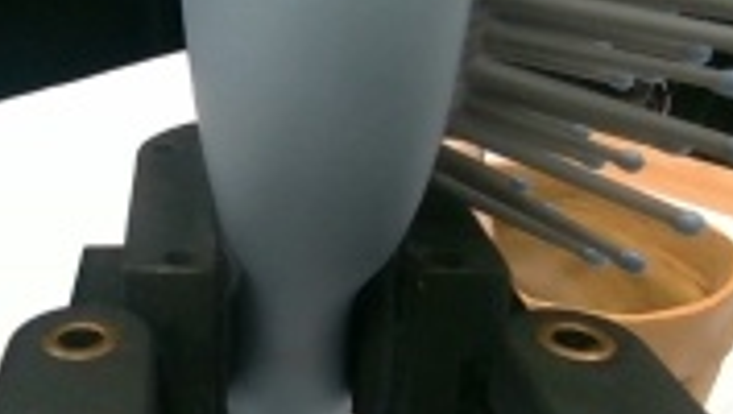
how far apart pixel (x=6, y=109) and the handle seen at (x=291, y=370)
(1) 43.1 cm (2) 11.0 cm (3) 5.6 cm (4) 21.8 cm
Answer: (1)
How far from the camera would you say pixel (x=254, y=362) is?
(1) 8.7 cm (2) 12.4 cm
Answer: (1)
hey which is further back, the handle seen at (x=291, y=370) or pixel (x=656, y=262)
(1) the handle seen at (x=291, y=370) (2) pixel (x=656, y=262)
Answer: (2)
